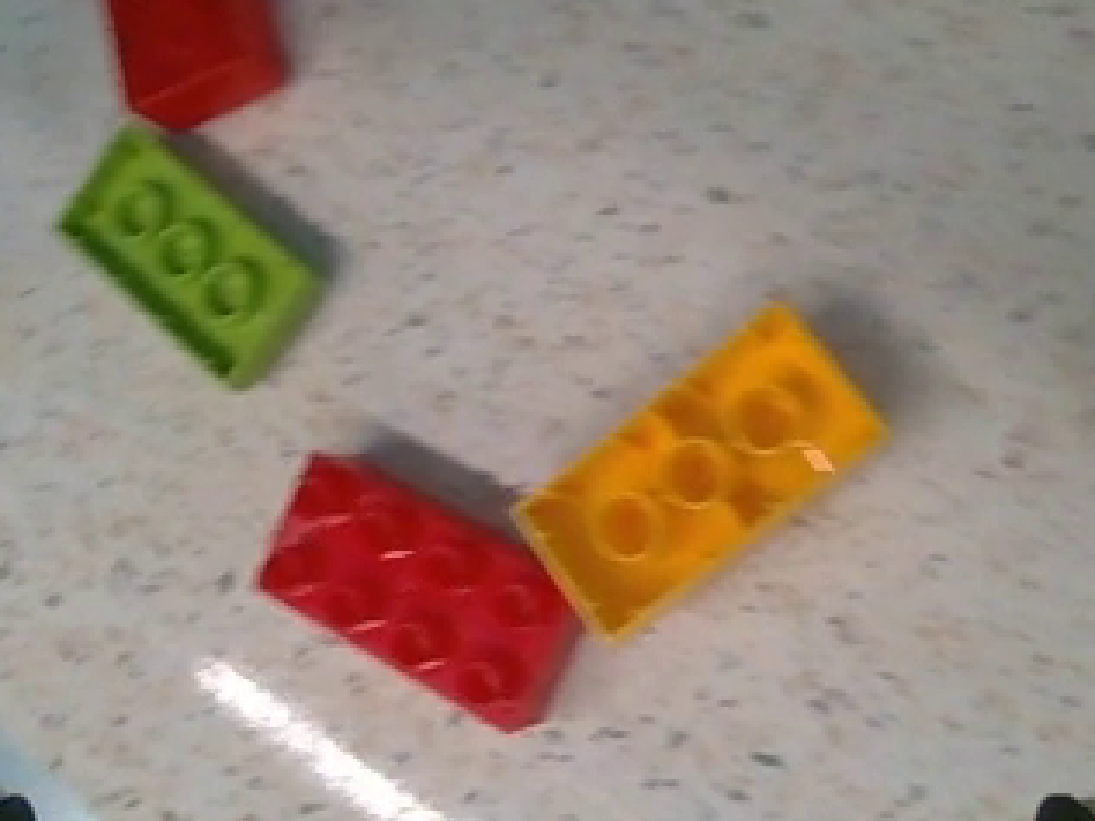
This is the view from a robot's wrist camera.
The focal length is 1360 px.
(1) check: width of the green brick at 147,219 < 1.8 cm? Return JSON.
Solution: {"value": false}
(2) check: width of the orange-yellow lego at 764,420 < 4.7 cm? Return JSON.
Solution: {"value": true}
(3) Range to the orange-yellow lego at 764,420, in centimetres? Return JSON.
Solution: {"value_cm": 24.6}
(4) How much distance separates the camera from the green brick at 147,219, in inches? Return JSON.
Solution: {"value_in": 12.4}
